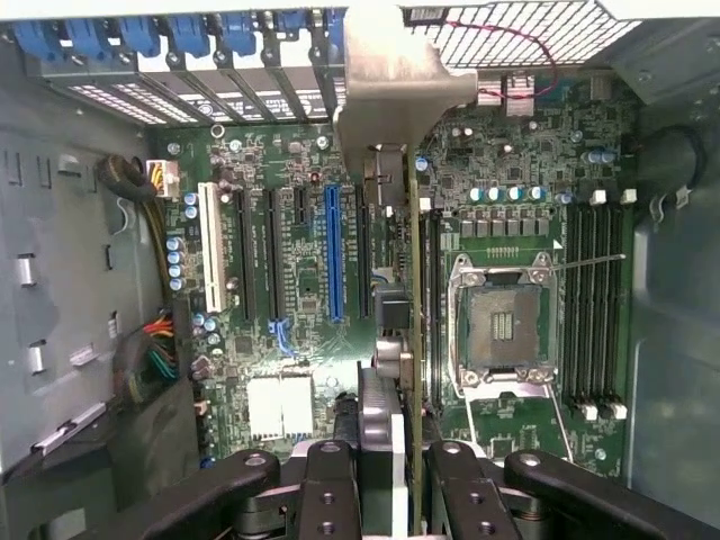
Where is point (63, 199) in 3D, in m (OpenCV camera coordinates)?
(-0.142, -0.036, 0.211)

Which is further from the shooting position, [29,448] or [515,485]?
[29,448]

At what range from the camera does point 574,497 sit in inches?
3.48

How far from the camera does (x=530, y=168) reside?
0.976ft

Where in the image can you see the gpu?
[390, 305]

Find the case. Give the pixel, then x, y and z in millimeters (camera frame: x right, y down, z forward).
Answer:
[69, 225], at (-142, -24, 215)

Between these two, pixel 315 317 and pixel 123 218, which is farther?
pixel 315 317

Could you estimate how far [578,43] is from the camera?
21.9 centimetres

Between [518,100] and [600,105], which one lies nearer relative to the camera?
[518,100]

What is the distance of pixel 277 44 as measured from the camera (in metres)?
0.185

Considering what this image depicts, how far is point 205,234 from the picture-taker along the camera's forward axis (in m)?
0.290

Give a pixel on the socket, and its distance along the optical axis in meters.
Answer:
(502, 322), 0.309 meters

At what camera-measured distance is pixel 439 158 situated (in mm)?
297

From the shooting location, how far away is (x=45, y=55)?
7.06 inches

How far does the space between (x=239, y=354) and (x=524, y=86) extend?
255 mm

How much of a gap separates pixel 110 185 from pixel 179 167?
6.7 cm

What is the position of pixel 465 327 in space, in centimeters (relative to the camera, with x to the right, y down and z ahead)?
(7.4, 3.7, 30.9)

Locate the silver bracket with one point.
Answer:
(393,102)

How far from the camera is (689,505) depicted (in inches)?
10.16

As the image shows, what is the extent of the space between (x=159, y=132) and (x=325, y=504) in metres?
0.283

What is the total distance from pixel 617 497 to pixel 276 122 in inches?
10.81

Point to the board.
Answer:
[304, 293]
